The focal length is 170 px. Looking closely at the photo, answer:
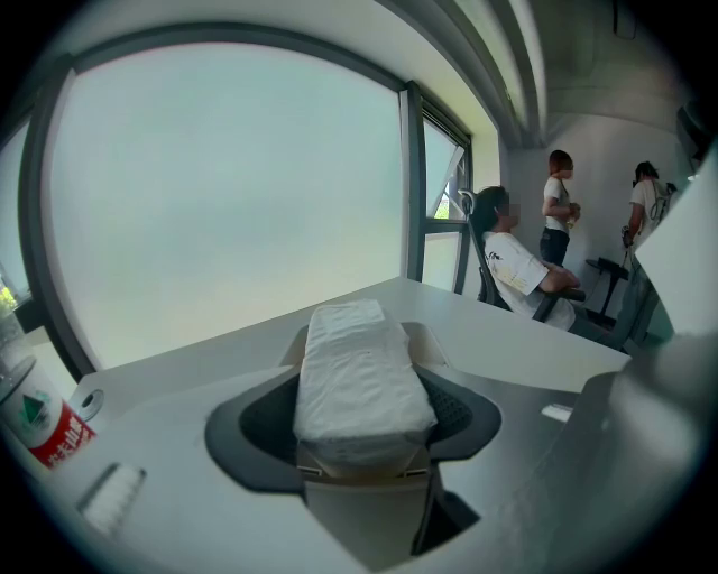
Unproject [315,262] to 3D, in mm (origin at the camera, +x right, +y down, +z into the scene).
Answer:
(-183, -84, 704)

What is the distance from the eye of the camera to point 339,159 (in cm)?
63.3

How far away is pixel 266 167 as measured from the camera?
1.554 feet

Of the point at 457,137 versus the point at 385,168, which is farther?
the point at 457,137

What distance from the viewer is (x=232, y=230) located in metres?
0.469

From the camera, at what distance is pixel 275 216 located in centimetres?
54.8

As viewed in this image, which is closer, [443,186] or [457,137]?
[457,137]

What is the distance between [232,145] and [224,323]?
621 mm

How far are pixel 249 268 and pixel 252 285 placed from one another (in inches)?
2.51

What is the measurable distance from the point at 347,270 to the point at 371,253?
174mm

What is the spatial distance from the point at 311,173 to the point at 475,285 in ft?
5.571

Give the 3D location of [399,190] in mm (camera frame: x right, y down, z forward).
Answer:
(238, -536, 892)

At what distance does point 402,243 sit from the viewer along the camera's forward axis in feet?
3.289

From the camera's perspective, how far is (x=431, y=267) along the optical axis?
131.1 cm

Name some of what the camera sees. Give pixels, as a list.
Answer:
- white packet [355,348]

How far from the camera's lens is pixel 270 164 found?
48.0 centimetres

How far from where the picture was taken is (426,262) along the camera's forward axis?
1.255m

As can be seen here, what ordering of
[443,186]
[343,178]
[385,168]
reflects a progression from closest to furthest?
[343,178] → [385,168] → [443,186]
